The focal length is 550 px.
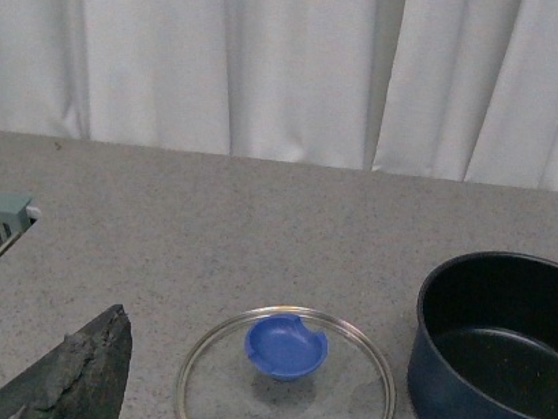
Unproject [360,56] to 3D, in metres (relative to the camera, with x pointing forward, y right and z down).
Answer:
(0.657, 0.099, -0.184)

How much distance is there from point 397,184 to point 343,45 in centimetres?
19.0

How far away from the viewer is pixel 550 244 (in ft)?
2.00

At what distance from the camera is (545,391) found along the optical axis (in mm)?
422

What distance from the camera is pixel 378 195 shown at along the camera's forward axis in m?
0.69

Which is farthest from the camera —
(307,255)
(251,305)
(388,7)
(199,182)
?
(199,182)

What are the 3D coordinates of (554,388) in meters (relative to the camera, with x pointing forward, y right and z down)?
(0.423, 0.222, 0.144)

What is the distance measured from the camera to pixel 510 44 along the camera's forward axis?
1.994 feet

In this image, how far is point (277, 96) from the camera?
71.4 centimetres

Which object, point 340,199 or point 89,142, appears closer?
point 340,199

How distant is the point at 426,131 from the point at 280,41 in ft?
0.71

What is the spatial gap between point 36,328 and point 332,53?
0.44 metres

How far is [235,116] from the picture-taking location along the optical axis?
74.5 cm

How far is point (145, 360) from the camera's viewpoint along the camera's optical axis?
447mm

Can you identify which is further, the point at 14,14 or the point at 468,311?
the point at 14,14

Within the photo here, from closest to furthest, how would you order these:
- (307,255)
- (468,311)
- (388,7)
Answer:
(468,311), (307,255), (388,7)

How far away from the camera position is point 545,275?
42.8 cm

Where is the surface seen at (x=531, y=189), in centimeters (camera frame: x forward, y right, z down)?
(71.9, 34.1, -2.8)

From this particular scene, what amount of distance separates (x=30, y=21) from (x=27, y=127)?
0.16m

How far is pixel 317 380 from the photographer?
0.43 m

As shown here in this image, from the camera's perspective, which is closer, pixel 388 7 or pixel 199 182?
pixel 388 7

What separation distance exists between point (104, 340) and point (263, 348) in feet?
1.06

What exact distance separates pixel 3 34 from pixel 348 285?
55.0 centimetres
